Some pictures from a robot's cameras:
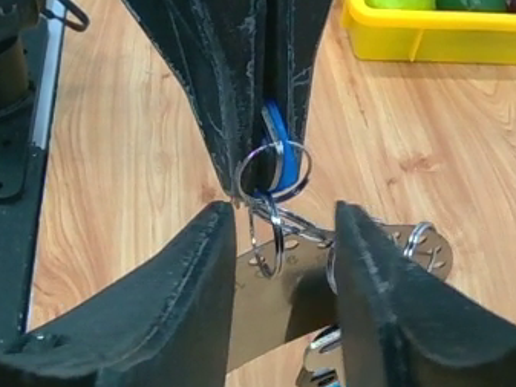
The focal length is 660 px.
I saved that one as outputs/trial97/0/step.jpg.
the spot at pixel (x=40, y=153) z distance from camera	19.4 inches
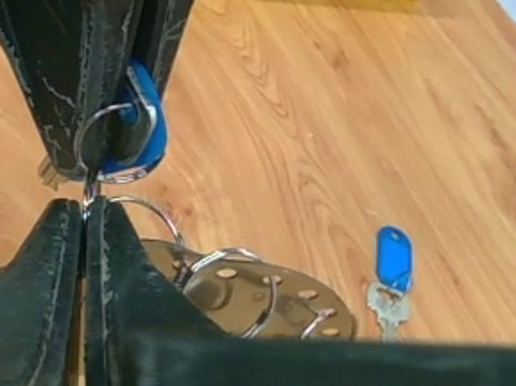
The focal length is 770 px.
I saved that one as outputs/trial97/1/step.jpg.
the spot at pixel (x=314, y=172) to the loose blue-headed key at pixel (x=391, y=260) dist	2.8 inches
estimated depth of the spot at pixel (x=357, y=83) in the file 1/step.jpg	23.5 inches
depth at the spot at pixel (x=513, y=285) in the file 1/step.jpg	20.8 inches
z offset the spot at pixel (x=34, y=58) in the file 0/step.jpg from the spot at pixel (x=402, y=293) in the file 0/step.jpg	17.7 inches
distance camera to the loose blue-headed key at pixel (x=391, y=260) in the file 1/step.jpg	19.2 inches
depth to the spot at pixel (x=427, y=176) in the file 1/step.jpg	22.1 inches
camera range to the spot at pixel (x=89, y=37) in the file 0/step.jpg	22.8 inches
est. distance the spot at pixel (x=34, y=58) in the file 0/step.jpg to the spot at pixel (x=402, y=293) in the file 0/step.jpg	20.1 inches
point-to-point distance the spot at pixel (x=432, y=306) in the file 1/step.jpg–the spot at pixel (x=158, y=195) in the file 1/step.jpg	6.8 inches
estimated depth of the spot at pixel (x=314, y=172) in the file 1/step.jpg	20.1 inches
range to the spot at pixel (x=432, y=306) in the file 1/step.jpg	19.1 inches
